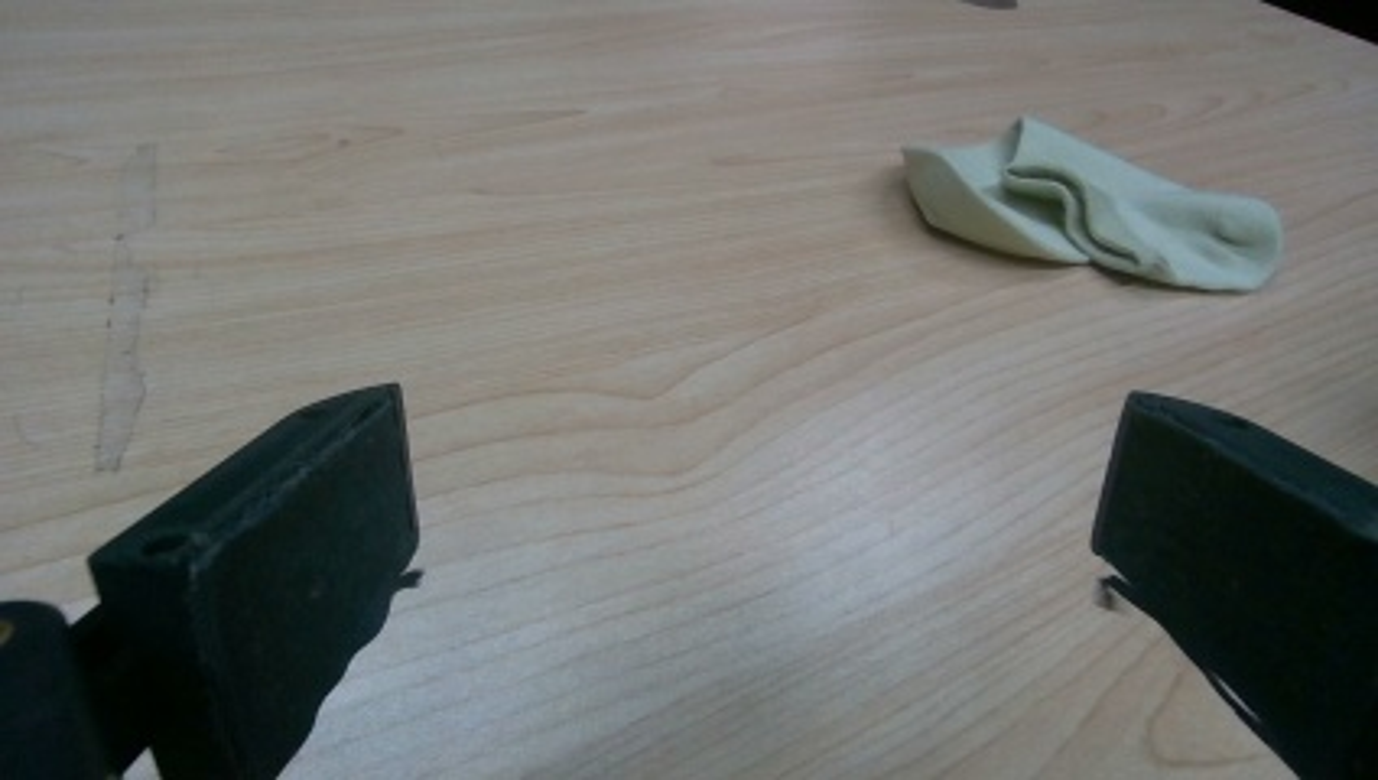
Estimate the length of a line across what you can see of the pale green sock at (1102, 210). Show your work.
Real size ~ 13.8 cm
Endpoints: (904, 151), (1275, 262)
Size in pixels = sqrt((1275 - 904)**2 + (262 - 151)**2) = 387 px
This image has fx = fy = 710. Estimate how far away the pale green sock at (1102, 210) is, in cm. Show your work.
Distance = focal length * real size / size in pixels = 710 * 13.8 / 387 = 25.3 cm
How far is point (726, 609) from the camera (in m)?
0.14
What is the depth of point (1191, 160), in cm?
32.0
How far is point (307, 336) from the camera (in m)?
0.19
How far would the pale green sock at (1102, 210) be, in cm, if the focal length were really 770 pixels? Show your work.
Distance = focal length * real size / size in pixels = 770 * 13.8 / 387 = 27.5 cm
